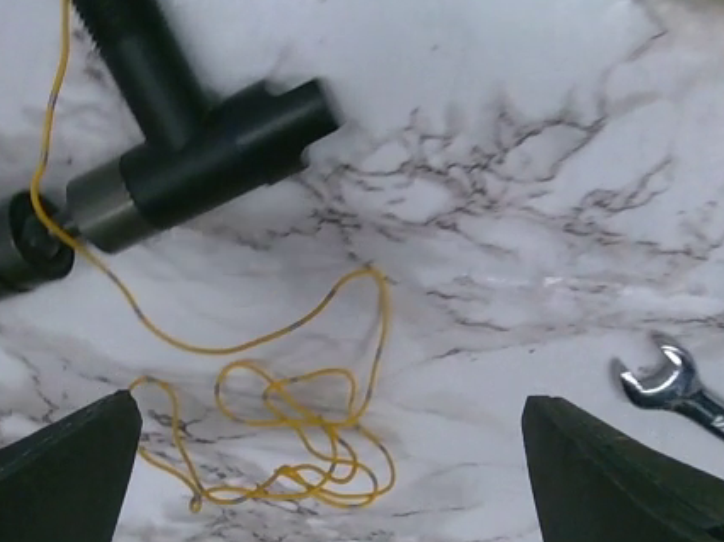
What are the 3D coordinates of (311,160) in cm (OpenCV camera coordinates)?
(-1.5, -3.2, 19.7)

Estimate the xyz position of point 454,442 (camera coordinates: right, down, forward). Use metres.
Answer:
(0.033, 0.060, 0.230)

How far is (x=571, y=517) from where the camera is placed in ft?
0.406

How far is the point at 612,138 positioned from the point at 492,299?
0.194 ft

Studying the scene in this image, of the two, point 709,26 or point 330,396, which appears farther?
point 330,396

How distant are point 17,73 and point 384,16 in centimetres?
10.2

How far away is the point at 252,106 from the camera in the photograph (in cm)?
17.0

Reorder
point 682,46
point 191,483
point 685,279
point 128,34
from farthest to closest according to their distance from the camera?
point 191,483
point 685,279
point 682,46
point 128,34

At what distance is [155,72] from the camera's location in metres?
0.170

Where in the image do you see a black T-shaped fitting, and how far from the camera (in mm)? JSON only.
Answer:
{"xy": [136, 152], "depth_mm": 178}

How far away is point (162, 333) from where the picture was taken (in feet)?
0.705

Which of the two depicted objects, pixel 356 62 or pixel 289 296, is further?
pixel 289 296

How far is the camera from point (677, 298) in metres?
0.212

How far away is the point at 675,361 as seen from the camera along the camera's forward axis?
0.218 m

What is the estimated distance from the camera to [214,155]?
0.172 meters

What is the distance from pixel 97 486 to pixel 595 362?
160 mm

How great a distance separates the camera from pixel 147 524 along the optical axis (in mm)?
241

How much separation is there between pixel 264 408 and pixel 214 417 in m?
0.017

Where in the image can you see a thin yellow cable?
(276, 423)
